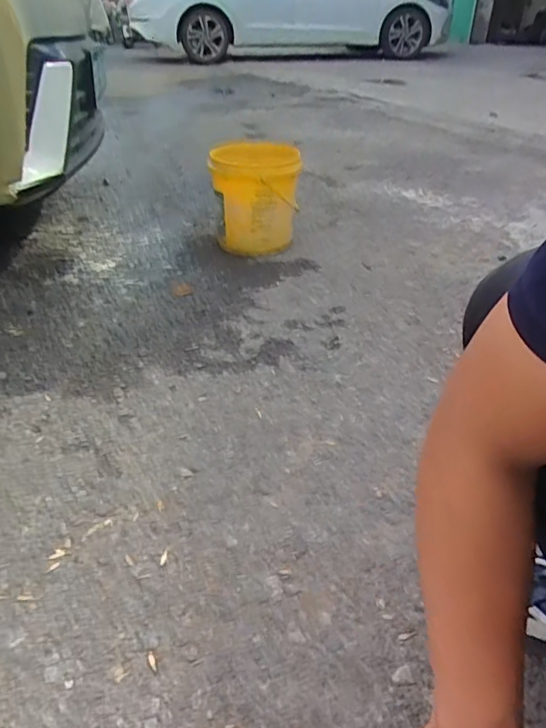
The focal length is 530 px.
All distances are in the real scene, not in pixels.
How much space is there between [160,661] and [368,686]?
0.221 meters

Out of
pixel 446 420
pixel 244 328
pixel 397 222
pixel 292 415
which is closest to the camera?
pixel 446 420

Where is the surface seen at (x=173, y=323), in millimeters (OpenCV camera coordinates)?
(-221, -90, 1174)

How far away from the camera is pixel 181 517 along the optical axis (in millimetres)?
731

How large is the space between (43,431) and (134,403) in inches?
6.02

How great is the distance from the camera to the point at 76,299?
4.269ft

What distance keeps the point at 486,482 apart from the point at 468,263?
4.632ft

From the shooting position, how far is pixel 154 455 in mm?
833

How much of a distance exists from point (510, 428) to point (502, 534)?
0.288ft

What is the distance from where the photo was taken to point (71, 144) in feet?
4.526

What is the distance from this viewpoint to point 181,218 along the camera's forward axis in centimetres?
178.9

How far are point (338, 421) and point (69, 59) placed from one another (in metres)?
1.123

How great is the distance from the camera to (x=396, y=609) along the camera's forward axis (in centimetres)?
62.1

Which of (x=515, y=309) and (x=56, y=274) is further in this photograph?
(x=56, y=274)

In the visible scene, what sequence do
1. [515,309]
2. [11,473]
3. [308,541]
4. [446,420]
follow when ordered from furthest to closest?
1. [11,473]
2. [308,541]
3. [446,420]
4. [515,309]

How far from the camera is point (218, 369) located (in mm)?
1038

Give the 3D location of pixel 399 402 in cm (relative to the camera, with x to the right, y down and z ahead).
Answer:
(22.6, 6.9, 95.1)

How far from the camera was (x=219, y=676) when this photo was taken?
556mm

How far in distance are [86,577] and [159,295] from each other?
75.5 centimetres

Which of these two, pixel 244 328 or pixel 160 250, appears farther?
pixel 160 250

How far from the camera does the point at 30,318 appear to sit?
1206 mm

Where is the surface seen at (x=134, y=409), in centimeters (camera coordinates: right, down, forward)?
(-24.2, 8.0, 92.9)

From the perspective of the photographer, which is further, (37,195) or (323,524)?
(37,195)
